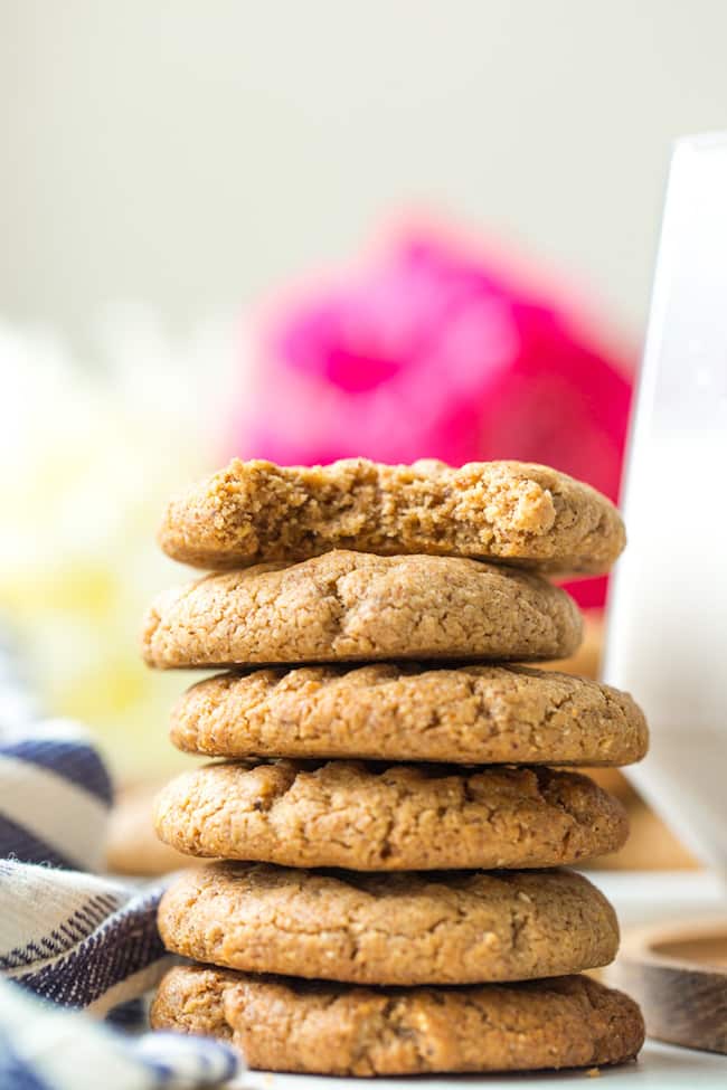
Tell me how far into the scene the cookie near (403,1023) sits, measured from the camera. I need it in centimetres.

30 cm

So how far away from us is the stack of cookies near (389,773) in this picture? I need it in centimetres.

31 cm

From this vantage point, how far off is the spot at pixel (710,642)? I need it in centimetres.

35 cm

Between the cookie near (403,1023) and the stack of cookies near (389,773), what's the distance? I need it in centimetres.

3 cm

